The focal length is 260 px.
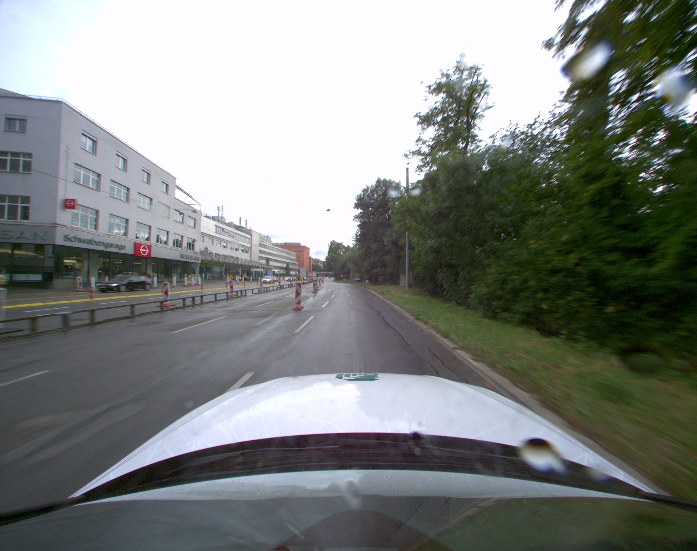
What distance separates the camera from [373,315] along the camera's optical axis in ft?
33.6

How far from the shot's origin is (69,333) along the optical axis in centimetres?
755

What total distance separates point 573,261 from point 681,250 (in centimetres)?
289

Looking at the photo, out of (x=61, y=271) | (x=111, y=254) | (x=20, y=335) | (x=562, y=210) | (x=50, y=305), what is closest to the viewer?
(x=20, y=335)

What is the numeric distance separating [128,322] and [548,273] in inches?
534

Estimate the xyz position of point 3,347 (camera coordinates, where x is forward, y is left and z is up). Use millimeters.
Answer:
(5973, 8026, -1663)

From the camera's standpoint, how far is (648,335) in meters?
5.50

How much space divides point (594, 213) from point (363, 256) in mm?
31040

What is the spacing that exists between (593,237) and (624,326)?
7.24 feet

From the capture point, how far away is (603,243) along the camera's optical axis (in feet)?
20.5

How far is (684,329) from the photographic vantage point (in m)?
5.20

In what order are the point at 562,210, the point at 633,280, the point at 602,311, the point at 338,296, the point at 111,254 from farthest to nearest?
the point at 111,254, the point at 338,296, the point at 562,210, the point at 602,311, the point at 633,280

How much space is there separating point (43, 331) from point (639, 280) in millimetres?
15179

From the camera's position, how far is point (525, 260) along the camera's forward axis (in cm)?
770

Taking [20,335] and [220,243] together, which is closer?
[20,335]

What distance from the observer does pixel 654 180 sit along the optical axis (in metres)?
7.76

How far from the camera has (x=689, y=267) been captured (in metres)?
4.82

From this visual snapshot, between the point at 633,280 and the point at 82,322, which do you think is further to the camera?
the point at 82,322

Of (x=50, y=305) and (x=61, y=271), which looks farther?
(x=61, y=271)

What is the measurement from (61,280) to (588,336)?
122ft

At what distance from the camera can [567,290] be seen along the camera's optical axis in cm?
665

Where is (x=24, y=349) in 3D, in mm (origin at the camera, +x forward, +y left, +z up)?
(5759, 7257, -1635)

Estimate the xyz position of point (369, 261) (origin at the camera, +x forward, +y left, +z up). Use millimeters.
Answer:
(36540, -2194, 1650)
